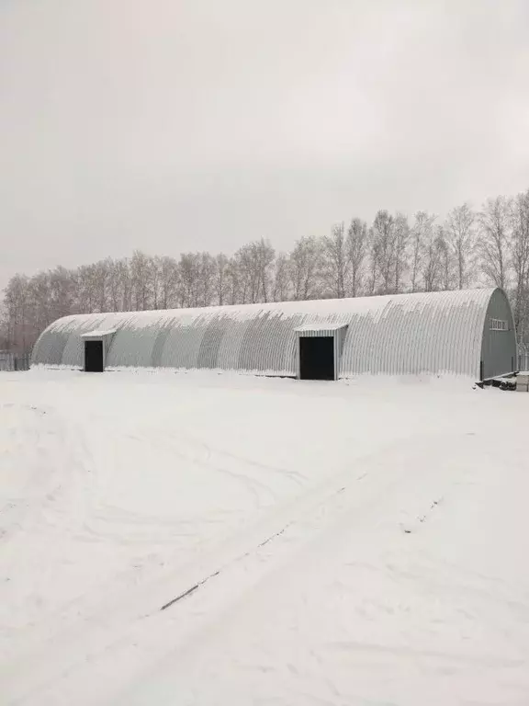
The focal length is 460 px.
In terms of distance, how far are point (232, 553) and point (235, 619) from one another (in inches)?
48.4

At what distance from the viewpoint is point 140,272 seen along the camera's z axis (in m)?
64.4

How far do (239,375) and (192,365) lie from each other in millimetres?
3618

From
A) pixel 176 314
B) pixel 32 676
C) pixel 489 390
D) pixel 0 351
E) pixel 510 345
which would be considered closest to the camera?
pixel 32 676

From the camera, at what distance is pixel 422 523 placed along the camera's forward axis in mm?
6191

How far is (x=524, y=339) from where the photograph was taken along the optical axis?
40750mm

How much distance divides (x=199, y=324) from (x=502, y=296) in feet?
57.0

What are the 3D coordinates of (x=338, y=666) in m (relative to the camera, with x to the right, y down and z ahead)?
(0.59, 2.48, 3.65)

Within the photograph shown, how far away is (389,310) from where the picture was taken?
2400cm

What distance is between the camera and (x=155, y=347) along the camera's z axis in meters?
29.3

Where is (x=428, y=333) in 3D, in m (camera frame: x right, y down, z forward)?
(7.66, -0.92, 21.52)

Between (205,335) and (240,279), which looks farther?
(240,279)

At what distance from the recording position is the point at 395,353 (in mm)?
21703

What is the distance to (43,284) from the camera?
6906 centimetres

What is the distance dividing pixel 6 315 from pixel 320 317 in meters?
61.9

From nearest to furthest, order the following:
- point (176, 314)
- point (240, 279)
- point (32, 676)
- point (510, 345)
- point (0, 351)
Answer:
point (32, 676) → point (510, 345) → point (176, 314) → point (0, 351) → point (240, 279)

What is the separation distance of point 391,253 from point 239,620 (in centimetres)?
5140

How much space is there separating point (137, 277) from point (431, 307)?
49662 mm

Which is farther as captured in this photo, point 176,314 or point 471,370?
point 176,314

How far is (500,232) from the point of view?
42.9 m

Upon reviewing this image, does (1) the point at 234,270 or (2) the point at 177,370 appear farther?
(1) the point at 234,270

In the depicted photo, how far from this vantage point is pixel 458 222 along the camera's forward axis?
48.4 metres

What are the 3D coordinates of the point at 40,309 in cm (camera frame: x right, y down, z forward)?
(-3235, -631, 6662)
